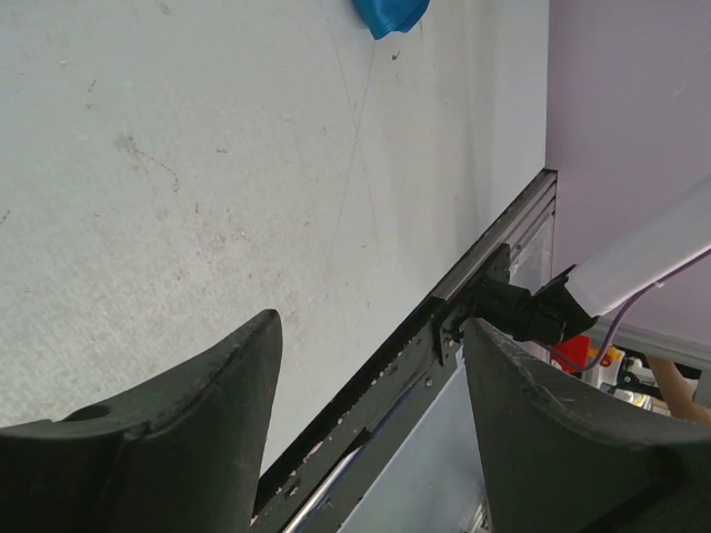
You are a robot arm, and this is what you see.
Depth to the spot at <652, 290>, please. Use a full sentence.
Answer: The spot at <652, 290> appears at a camera distance of 80.5 cm.
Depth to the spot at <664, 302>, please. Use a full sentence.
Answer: The spot at <664, 302> appears at a camera distance of 80.6 cm.
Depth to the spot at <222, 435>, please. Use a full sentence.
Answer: The spot at <222, 435> appears at a camera distance of 9.3 cm.
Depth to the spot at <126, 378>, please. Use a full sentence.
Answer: The spot at <126, 378> appears at a camera distance of 26.7 cm.
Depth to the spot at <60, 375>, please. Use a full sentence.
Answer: The spot at <60, 375> appears at a camera distance of 24.4 cm.
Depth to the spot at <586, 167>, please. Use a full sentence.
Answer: The spot at <586, 167> appears at a camera distance of 74.9 cm.
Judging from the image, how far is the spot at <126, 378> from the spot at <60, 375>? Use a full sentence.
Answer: The spot at <126, 378> and the spot at <60, 375> are 3.2 cm apart.
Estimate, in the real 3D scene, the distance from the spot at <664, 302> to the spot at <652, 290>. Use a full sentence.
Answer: distance from the spot at <664, 302> to the spot at <652, 290> is roughly 3.2 cm
